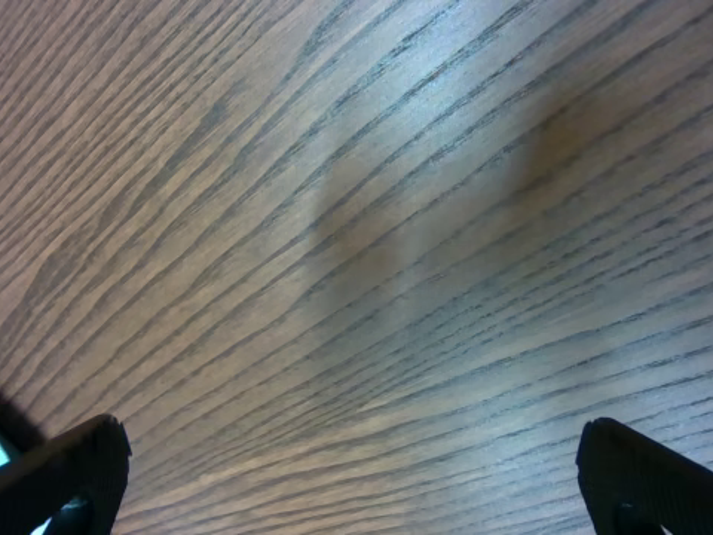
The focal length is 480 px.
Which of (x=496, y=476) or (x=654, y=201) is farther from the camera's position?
(x=496, y=476)

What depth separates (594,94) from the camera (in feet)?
0.423

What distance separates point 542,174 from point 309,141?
72 mm

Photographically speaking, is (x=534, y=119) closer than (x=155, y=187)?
Yes

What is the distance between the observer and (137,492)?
242mm

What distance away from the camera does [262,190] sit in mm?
165

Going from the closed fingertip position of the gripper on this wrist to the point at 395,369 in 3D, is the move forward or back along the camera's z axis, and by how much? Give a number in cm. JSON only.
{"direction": "forward", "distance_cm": 8.1}

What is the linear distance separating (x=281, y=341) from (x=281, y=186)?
0.060 meters

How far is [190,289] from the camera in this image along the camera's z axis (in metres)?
0.188

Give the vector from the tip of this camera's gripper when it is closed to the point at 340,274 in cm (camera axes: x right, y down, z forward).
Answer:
(-0.4, -3.2, 7.3)

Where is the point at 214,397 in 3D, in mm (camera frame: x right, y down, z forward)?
(-61, 55, 205)

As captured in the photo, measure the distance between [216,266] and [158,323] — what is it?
42 millimetres

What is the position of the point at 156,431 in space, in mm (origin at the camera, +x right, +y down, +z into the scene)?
(-93, 76, 222)

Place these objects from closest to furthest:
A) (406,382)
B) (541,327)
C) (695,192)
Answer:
(695,192)
(541,327)
(406,382)

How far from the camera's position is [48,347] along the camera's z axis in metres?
0.223

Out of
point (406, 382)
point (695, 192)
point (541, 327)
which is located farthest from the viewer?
point (406, 382)

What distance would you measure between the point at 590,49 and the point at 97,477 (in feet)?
0.486

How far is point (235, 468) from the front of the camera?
0.216 metres

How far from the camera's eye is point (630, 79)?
4.94 inches

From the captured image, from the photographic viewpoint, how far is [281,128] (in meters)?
0.156

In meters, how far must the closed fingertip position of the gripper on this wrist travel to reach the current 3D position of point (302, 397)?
0.100

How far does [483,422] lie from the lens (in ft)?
0.568

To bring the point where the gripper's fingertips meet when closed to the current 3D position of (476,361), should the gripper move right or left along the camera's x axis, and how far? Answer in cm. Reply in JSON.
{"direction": "right", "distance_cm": 4.2}

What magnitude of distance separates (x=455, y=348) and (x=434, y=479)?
59mm

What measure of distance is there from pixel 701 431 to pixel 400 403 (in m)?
0.097

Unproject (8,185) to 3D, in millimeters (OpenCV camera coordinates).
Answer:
(-144, -34, 196)

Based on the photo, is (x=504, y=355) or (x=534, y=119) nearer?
(x=534, y=119)
